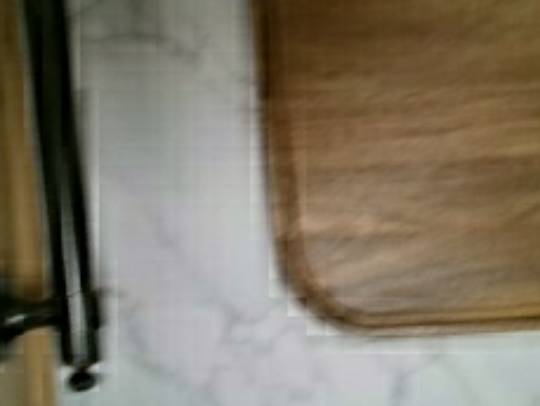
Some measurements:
**Which one is less deep in the scene, the black bar handle @ column 53, row 114 or pixel column 248, row 60?**
The black bar handle @ column 53, row 114.

**I want to know how far pixel column 20, row 359 is from the camera. [inches]**
Pixel column 20, row 359 sits about 16.2in away.

